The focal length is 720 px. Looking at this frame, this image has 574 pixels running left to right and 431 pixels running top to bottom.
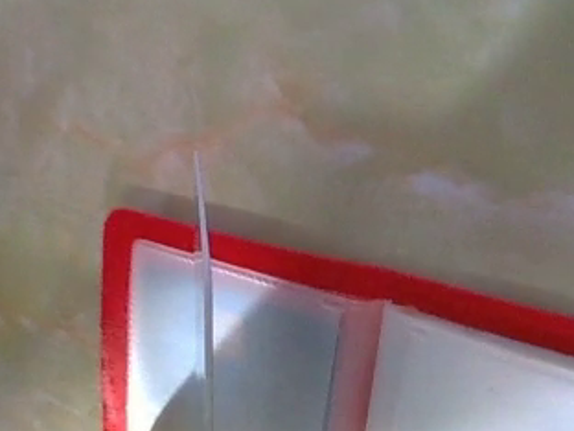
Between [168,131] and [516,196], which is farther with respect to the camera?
[168,131]

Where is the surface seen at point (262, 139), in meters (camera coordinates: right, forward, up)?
(-0.006, 0.161, 0.017)

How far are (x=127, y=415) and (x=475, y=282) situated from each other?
0.323 ft

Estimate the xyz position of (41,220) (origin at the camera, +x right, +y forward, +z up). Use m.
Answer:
(-0.072, 0.202, -0.001)

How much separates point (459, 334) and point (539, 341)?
0.54 inches

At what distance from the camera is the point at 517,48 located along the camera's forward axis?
13.3 cm

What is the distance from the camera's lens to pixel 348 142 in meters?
0.151

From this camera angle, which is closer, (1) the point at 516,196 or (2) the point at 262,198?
(1) the point at 516,196

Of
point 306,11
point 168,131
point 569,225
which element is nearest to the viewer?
point 569,225

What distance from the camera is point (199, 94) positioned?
0.169 m

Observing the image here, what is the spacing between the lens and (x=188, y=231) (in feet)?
0.547

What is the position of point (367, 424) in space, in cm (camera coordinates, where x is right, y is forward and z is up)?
(1.6, 14.9, -4.3)

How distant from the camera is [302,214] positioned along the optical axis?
0.158 m

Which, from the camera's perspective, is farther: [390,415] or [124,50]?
[124,50]

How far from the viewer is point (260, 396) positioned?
0.525ft

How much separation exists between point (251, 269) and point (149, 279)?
30mm

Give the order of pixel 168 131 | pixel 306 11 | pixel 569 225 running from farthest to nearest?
pixel 168 131 → pixel 306 11 → pixel 569 225

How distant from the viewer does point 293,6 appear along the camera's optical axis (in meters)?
0.154

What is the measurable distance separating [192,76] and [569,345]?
0.098m

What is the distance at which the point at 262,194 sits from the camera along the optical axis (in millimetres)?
163

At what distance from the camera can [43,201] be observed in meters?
0.201

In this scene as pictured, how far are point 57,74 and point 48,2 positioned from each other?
20mm

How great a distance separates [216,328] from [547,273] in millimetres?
70
